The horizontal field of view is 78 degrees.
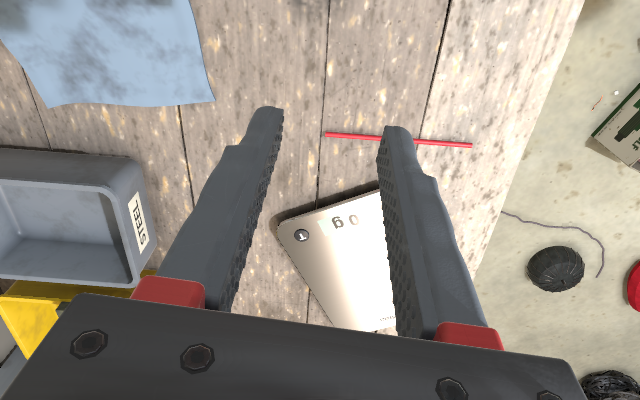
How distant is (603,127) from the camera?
1.328 m

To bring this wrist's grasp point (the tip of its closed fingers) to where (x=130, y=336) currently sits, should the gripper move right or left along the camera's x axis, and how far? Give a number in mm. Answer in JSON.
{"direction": "left", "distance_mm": 32}

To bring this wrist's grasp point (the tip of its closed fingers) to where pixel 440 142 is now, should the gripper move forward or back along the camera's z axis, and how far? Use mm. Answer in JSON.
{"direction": "forward", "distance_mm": 240}

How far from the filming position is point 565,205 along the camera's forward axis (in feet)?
5.034

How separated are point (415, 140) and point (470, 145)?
0.056 m

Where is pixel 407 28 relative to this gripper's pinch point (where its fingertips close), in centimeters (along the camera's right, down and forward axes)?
(7.3, -12.4, 18.5)

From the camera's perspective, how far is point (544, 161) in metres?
1.433

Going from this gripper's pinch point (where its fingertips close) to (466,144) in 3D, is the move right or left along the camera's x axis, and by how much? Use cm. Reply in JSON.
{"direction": "right", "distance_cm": 14.5}

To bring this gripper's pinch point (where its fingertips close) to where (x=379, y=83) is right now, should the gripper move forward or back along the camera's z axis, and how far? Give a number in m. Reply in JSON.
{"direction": "forward", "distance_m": 0.214}

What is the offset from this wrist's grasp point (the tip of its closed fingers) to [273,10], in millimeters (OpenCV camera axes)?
(-46, -139, 182)

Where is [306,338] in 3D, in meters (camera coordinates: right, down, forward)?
(-0.002, 0.021, 0.061)

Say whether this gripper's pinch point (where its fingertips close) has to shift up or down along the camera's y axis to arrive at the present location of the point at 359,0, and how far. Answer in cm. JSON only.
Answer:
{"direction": "up", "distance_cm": 14.4}

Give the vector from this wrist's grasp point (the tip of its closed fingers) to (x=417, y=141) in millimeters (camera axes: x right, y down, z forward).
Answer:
(95, -33, 240)

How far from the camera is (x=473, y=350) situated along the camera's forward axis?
0.211 feet

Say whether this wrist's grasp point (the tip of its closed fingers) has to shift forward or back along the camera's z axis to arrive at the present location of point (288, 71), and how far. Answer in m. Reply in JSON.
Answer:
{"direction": "forward", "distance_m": 0.211}

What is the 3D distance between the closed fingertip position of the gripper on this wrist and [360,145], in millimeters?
256

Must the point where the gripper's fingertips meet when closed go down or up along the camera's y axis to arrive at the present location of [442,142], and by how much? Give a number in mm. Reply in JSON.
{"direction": "up", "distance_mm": 32}

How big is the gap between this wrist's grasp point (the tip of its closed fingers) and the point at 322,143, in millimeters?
254
